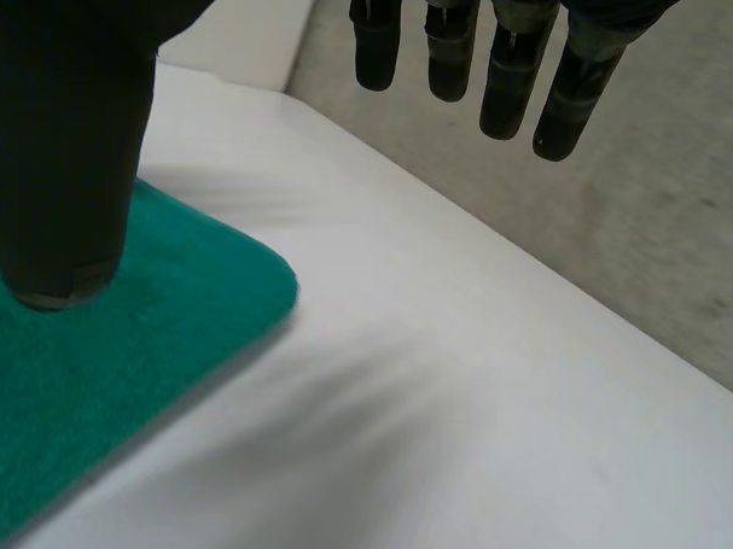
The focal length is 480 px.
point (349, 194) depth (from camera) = 0.566 m
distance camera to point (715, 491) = 0.363 m
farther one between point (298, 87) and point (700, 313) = Point (298, 87)
